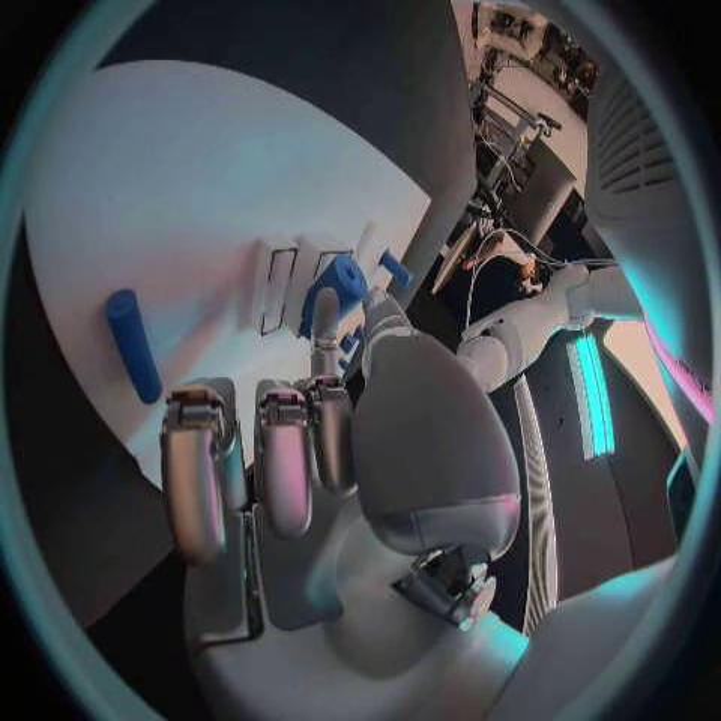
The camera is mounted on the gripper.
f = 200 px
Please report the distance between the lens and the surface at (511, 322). 31.9 cm
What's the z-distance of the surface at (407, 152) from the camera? 15.3 cm
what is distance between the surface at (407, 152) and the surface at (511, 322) 31.7 cm
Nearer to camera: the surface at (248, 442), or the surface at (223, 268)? The surface at (223, 268)
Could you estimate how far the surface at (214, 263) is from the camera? 8.6 cm
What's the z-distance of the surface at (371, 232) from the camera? 19.4 cm
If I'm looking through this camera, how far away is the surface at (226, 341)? 12.4 cm
